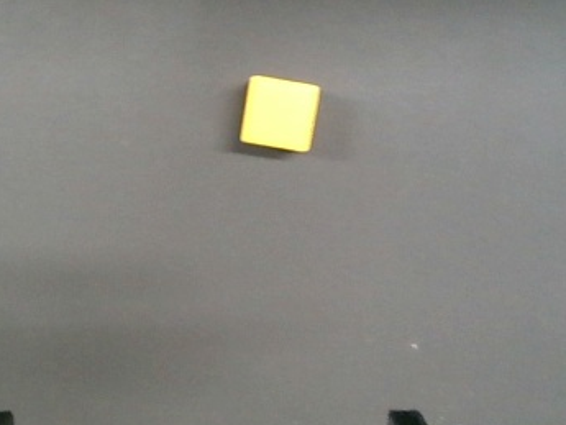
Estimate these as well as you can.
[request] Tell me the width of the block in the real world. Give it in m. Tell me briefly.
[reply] Best guess: 0.059 m.
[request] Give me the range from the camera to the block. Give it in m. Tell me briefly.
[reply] 0.473 m from the camera.
